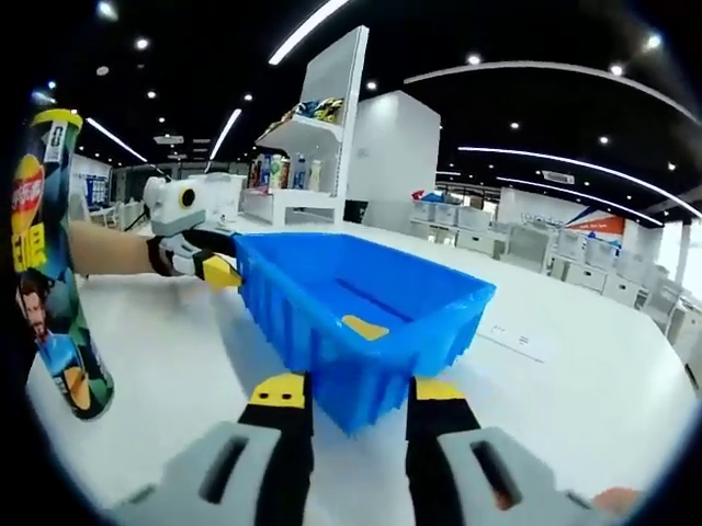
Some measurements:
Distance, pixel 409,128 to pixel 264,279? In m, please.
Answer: 3.33
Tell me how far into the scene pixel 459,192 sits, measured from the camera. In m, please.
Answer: 5.65
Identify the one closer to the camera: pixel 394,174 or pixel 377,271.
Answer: pixel 377,271
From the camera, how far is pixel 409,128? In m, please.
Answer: 2.79
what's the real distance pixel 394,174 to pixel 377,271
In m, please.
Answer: 2.85
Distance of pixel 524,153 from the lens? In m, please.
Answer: 3.62
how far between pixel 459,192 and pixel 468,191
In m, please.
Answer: 0.29
